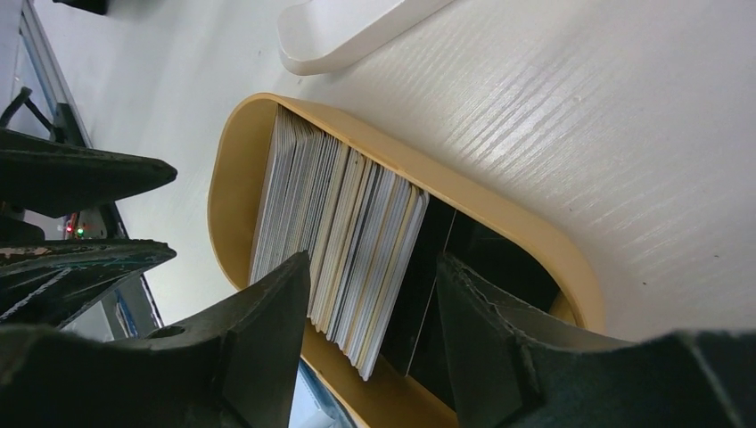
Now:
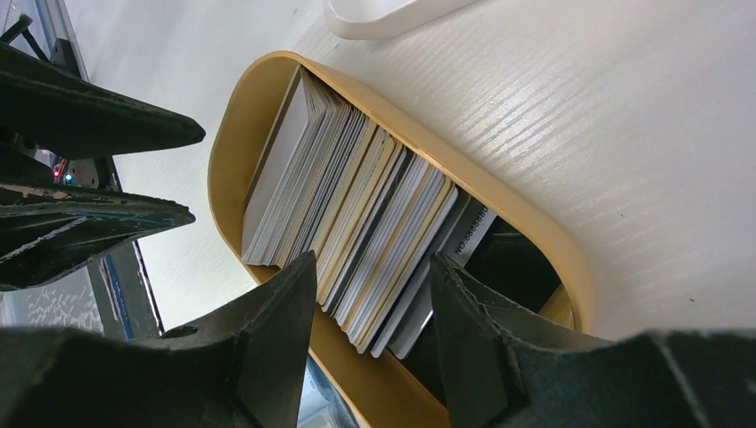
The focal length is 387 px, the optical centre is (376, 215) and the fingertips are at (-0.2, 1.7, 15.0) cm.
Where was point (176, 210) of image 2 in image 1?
[155, 248]
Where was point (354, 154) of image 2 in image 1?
[334, 177]
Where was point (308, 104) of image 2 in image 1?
[280, 137]
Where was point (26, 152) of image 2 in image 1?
[14, 216]
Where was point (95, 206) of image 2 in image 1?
[76, 256]
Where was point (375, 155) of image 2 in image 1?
[352, 174]
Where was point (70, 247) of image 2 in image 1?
[66, 298]
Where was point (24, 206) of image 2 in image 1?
[8, 266]
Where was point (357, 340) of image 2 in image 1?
[358, 360]
